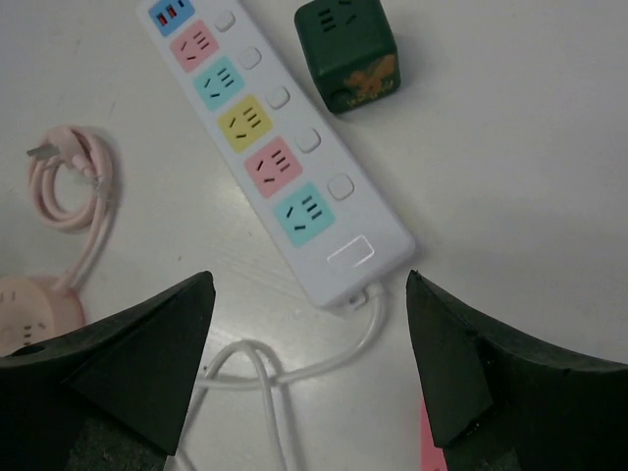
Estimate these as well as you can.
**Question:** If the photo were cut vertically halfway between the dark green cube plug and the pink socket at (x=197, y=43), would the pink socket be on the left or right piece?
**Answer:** left

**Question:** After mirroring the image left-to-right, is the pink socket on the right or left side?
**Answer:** right

